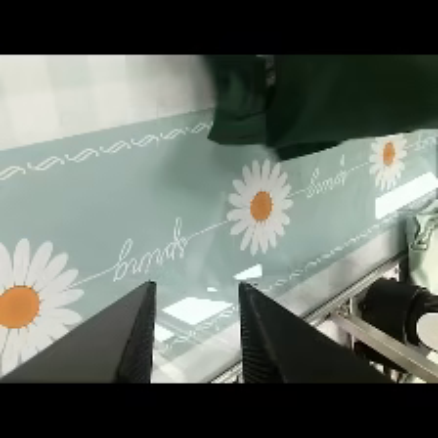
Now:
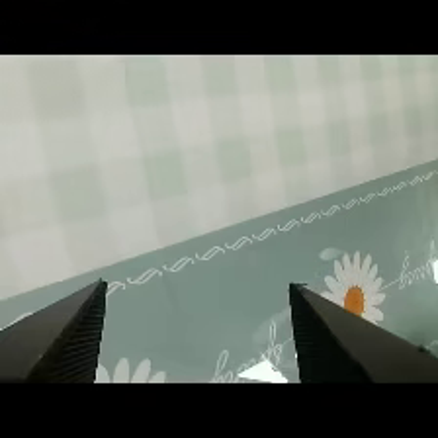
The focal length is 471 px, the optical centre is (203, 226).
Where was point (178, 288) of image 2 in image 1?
[81, 176]
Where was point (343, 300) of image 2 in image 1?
[250, 202]
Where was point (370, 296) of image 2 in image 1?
[278, 201]
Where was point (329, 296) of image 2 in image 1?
[236, 197]
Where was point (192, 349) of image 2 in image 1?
[96, 235]
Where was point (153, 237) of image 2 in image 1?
[54, 124]
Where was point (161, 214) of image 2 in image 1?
[62, 102]
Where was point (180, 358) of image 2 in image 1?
[83, 243]
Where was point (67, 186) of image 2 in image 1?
out of view
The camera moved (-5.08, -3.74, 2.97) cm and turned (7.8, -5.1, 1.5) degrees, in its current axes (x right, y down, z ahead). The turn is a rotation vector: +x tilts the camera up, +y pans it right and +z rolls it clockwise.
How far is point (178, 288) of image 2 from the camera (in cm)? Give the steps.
Same point in image 1: (81, 176)
Lens distortion: small
With the camera's turn undone = (81, 176) rotated by (-7.8, 5.1, -1.5) degrees = (125, 243)
Disparity in x = 125 - 178 = -53 px
Pixels from centre = 125 - 203 = -78 px
Depth = (focal length × move right - pixels from centre × move ahead) / disparity = (471 × (-5.08) - (-78) × 2.97) / (-53) = (-2392.68 - (-231.66)) / (-53) = -2161.02 / (-53) = 40.8 cm
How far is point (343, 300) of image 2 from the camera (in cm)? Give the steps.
Same point in image 1: (250, 202)
Lens distortion: small
With the camera's turn undone = (250, 202) rotated by (-7.8, 5.1, -1.5) degrees = (293, 265)
Disparity in x = 293 - 343 = -50 px
Pixels from centre = 293 - 203 = 90 px
Depth = (focal length × move right - pixels from centre × move ahead) / disparity = (471 × (-5.08) - 90 × 2.97) / (-50) = (-2392.68 - 267.3) / (-50) = -2659.98 / (-50) = 53.2 cm
